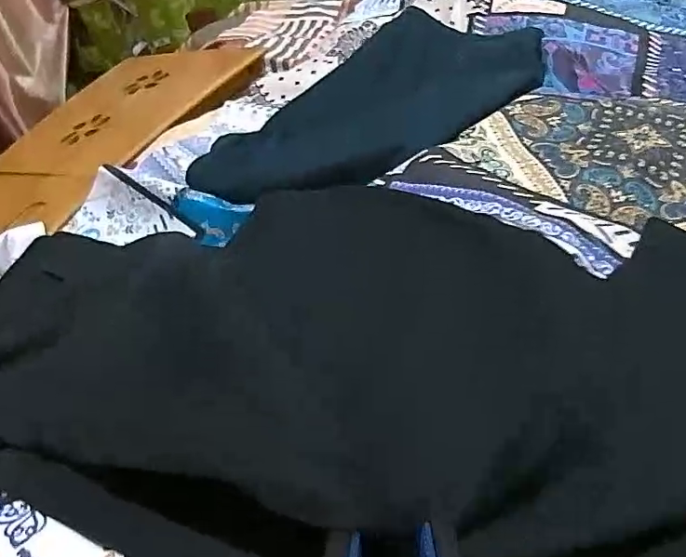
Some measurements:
> From the camera, how far is the spot at [544, 181] (centimetres)? Answer in a sentence.
The z-distance from the camera to the spot at [544, 181] is 33.5 cm.
> How far away does the spot at [519, 487] sit from the point where this was shot (centimetres)? Answer in a sentence.
Along the camera's viewing axis, the spot at [519, 487] is 14.1 cm out.
> Find the distance between the spot at [153, 208] and the camera. Answer in centimetres. Answer in a sentence.
The camera's distance to the spot at [153, 208] comes out to 47.7 cm.
> Camera-wise, the spot at [453, 26] or the spot at [31, 159], which is closer? Answer in a sentence.
Comparing how far the spot at [453, 26] and the spot at [31, 159] are from the camera, the nearer is the spot at [453, 26].
